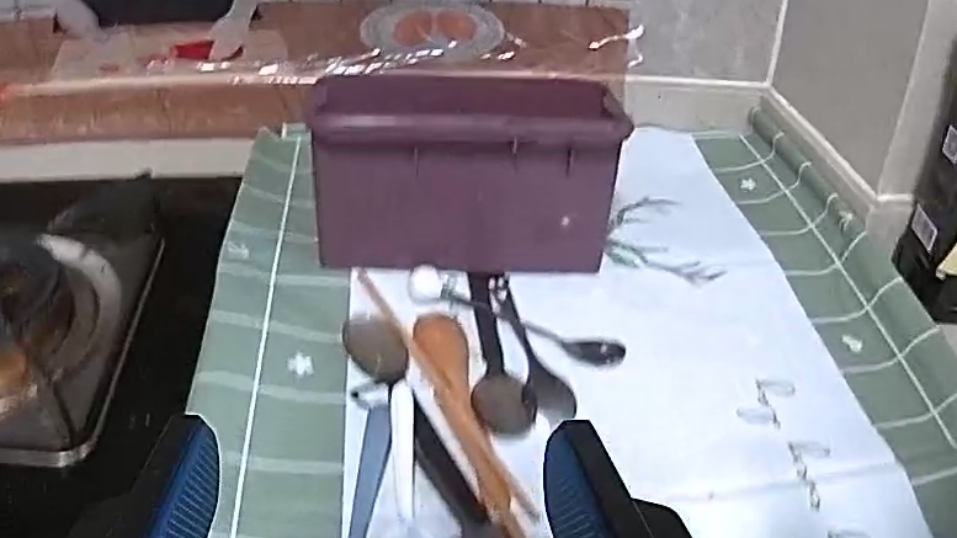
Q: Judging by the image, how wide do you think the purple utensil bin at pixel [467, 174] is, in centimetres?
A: 18.1 centimetres
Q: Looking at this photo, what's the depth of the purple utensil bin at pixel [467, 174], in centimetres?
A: 44.4 centimetres
